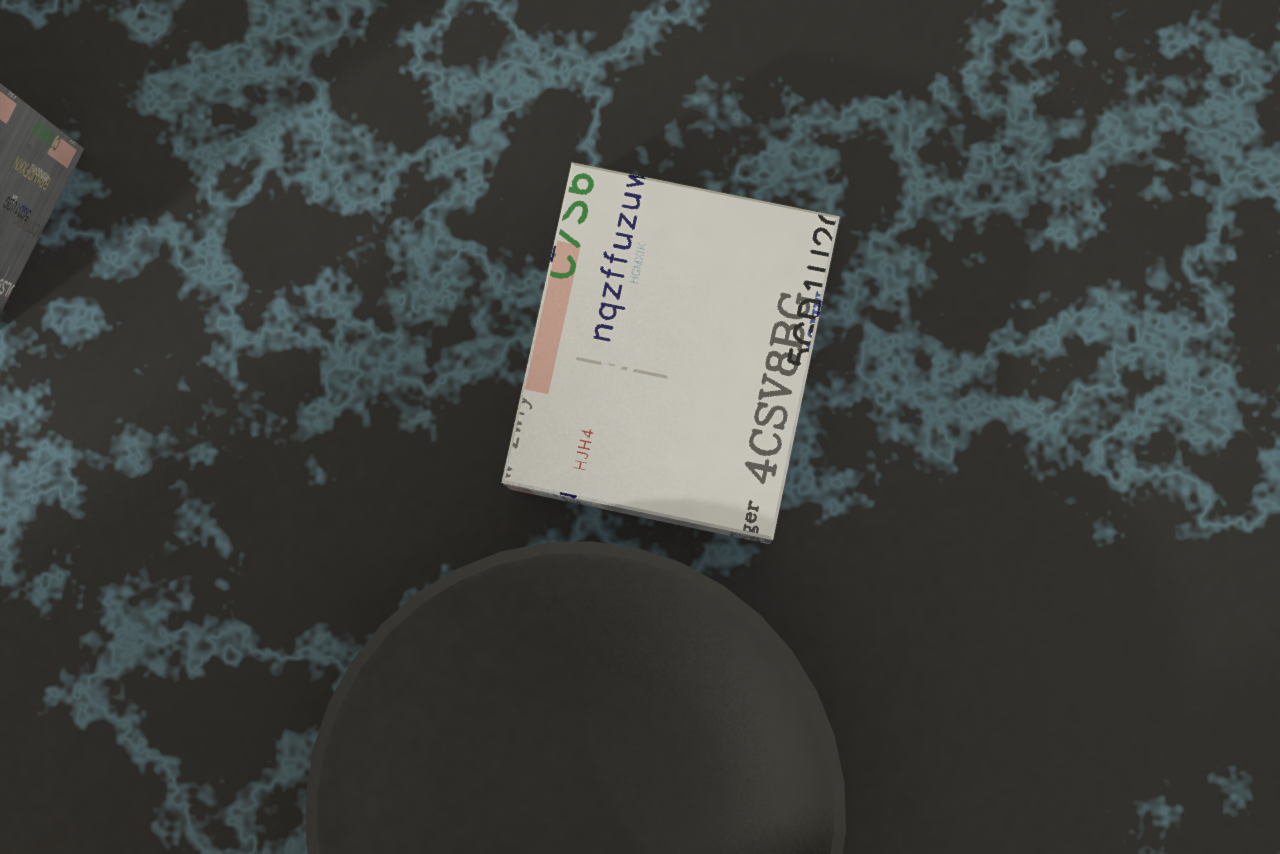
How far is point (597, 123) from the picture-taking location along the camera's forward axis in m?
0.581

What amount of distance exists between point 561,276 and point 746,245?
0.050m

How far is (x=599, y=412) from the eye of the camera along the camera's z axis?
0.545 metres

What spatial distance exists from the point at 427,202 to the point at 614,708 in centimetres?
15.0

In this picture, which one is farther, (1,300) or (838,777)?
(1,300)

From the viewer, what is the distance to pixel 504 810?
1.833 feet

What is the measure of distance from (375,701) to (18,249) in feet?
0.528

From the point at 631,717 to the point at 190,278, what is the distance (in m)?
0.174

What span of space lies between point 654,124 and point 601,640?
0.145 m

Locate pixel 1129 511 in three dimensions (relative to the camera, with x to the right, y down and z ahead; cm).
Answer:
(13.4, 2.3, 56.6)

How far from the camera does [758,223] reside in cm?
54.9

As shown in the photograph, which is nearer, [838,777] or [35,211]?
[838,777]

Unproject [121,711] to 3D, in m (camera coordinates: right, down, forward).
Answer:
(-0.143, 0.078, 0.569)

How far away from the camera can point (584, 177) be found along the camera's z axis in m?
0.552

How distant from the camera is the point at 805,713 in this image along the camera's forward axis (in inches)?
21.01

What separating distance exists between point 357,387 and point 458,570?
7.3 centimetres

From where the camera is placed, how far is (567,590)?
551 millimetres

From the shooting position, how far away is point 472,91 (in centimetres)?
58.3

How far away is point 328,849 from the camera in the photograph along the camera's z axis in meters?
0.532

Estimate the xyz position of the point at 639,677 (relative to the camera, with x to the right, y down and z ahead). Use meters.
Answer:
(0.000, 0.068, 0.561)
